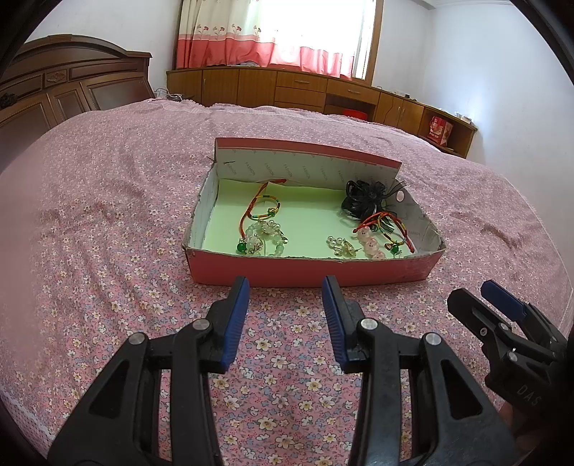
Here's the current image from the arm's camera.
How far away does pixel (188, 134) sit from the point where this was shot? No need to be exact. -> 19 in.
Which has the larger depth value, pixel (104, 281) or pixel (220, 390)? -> Pixel (104, 281).
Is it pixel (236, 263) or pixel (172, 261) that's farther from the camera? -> Pixel (172, 261).
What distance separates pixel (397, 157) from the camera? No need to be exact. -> 20 in.
